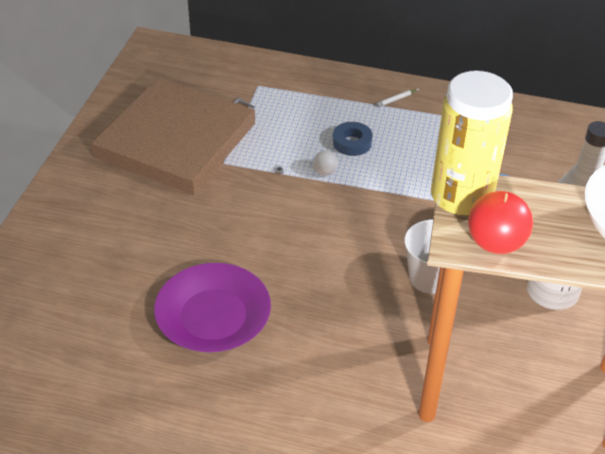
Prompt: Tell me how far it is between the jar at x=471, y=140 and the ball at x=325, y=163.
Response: Around 56 centimeters.

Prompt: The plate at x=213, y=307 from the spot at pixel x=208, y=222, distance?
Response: roughly 17 centimeters

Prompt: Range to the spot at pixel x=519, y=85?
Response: About 209 centimeters.

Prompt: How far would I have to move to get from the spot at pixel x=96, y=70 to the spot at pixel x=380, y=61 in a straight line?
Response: That's roughly 124 centimeters.

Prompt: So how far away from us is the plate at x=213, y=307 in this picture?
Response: Looks like 140 centimeters.

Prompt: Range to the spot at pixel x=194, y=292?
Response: Around 142 centimeters.

